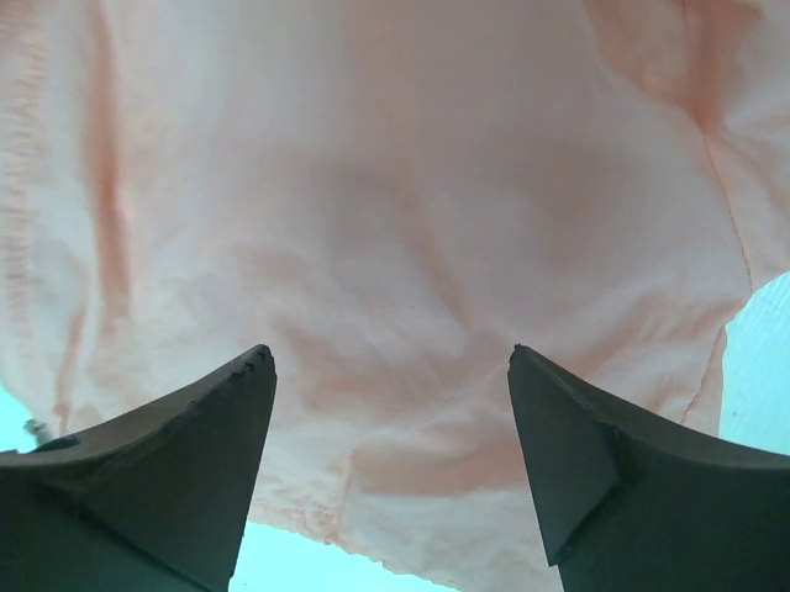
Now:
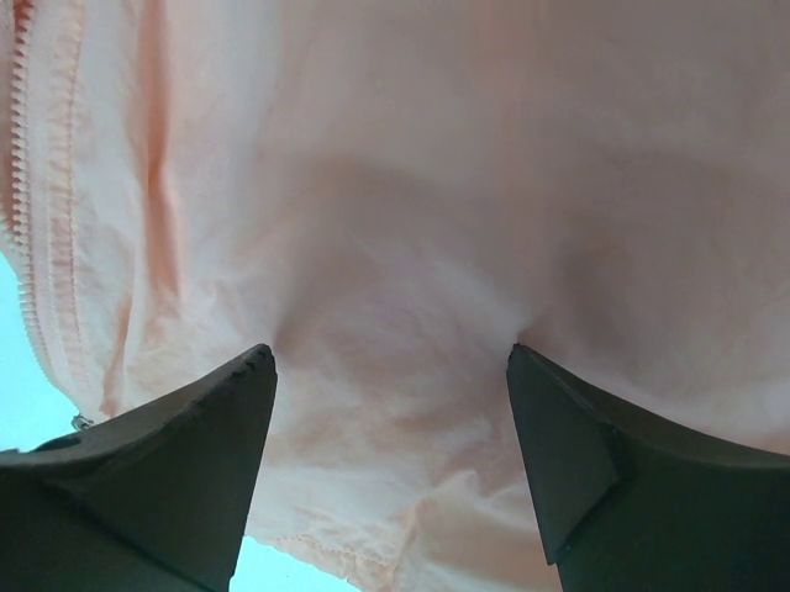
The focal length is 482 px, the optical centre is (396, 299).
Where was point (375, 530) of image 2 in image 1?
[320, 482]
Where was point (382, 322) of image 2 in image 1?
[314, 300]
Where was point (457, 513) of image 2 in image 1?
[385, 454]
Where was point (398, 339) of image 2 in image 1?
[328, 313]
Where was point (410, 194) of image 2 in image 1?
[330, 197]
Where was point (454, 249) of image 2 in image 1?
[367, 238]
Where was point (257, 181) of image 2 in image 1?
[206, 193]
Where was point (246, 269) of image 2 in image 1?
[198, 266]
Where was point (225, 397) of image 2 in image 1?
on the gripper
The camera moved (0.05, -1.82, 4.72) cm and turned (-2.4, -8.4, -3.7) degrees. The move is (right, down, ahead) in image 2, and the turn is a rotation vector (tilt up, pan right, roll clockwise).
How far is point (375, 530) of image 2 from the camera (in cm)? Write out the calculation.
In image 1: (320, 482)
Lens distortion: small
With the camera's turn undone = (320, 482) rotated by (2.4, 8.4, 3.7) degrees = (381, 454)
Parallax in y = 454 − 530 = -76 px
Pixels from centre = 454 − 299 = 155 px
Depth = (focal length × move down − pixels from centre × move ahead) / parallax = (482 × (-1.82) − 155 × 4.72) / (-76) = (-877.24 − 731.6) / (-76) = -1608.84 / (-76) = 21.2 cm
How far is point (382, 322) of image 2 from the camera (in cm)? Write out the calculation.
In image 1: (314, 300)
Lens distortion: small
With the camera's turn undone = (314, 300) rotated by (2.4, 8.4, 3.7) degrees = (386, 277)
Parallax in y = 277 − 322 = -45 px
Pixels from centre = 277 − 299 = -22 px
Depth = (focal length × move down − pixels from centre × move ahead) / parallax = (482 × (-1.82) − (-22) × 4.72) / (-45) = (-877.24 − (-103.84)) / (-45) = -773.4 / (-45) = 17.2 cm
